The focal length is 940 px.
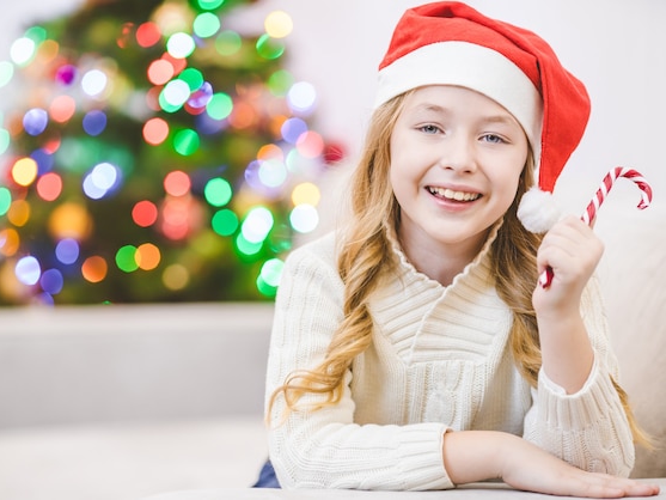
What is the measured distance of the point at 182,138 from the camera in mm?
3001

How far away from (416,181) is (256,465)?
87 cm

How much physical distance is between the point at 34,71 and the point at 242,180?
0.79 metres

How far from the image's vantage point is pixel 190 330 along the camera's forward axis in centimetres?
229

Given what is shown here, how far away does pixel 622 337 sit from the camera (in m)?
1.40

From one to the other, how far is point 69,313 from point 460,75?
1593 millimetres

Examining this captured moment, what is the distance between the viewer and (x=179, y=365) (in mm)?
2295

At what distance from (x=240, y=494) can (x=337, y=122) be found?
131 inches

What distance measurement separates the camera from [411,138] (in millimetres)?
1200

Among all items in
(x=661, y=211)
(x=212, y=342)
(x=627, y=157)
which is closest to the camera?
(x=661, y=211)

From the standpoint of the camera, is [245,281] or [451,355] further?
[245,281]

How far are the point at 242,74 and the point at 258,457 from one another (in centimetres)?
149

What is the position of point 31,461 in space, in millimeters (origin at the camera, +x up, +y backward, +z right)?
(-426, -1898, -609)

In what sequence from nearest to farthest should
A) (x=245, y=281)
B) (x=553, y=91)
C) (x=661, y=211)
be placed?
1. (x=553, y=91)
2. (x=661, y=211)
3. (x=245, y=281)

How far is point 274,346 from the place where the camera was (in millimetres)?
1271

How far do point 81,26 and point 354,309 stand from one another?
2.10 meters

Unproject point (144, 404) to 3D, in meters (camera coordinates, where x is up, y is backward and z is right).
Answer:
(-0.38, -2.33, -0.47)

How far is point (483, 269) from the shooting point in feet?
4.35

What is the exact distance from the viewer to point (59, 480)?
1.76m

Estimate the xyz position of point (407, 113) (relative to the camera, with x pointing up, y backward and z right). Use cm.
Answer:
(18, -122, 10)

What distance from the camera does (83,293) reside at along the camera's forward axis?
3.04 m

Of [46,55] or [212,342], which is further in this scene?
[46,55]

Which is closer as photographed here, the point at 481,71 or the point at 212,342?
the point at 481,71
